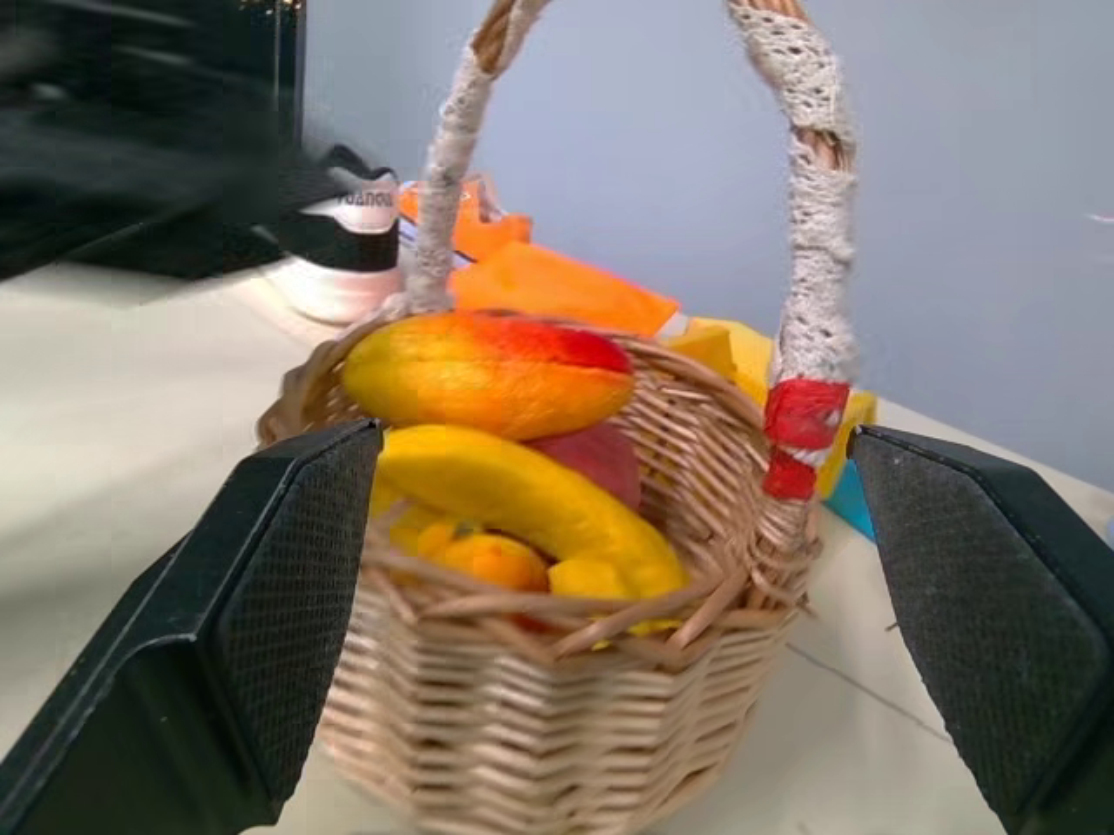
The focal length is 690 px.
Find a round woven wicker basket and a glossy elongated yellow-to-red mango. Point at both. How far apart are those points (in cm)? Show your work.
Round woven wicker basket: pixel (523, 696), depth ≈ 17.8 cm
Glossy elongated yellow-to-red mango: pixel (488, 373), depth ≈ 25.4 cm
Offset across the image ≈ 9.0 cm
Depth offset = 25.4 - 17.8 = 7.6 cm
Straight-line distance = √(offset across the image² + depth offset²) = √(9.0² + 7.6²) = 11.8 cm
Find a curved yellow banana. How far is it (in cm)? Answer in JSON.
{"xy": [523, 505], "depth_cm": 25.7}
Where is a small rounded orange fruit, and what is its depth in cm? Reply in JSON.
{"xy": [491, 561], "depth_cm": 23.6}
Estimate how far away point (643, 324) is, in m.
0.559
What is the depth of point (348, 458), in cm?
9.0
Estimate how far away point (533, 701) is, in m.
0.178
